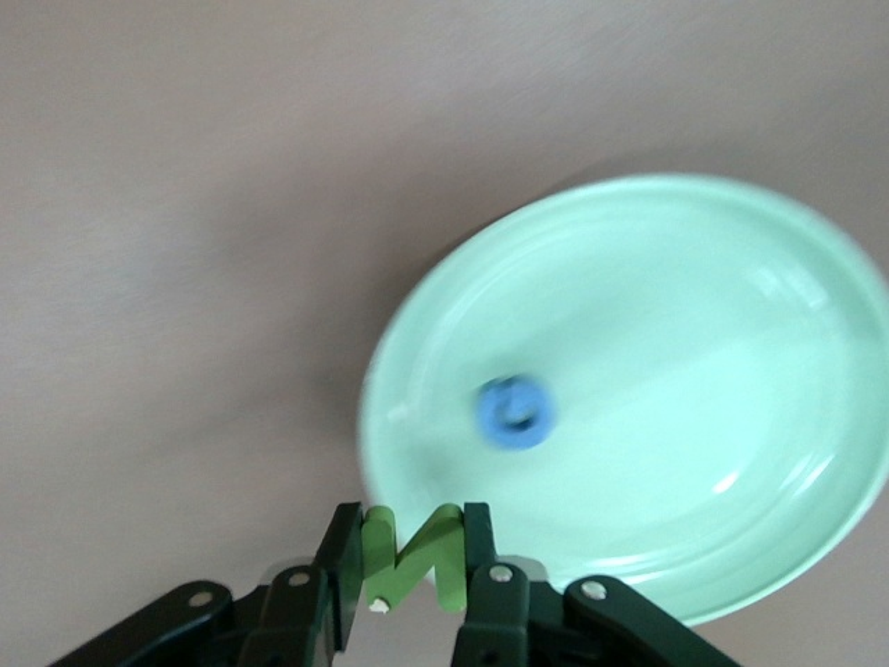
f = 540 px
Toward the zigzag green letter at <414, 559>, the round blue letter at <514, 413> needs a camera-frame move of 3.6 cm to the left, 3.1 cm down and 6.7 cm back.
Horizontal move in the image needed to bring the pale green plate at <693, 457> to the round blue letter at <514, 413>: left.
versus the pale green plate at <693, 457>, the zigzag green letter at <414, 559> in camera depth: closer
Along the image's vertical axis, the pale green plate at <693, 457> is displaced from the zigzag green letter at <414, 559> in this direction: up.
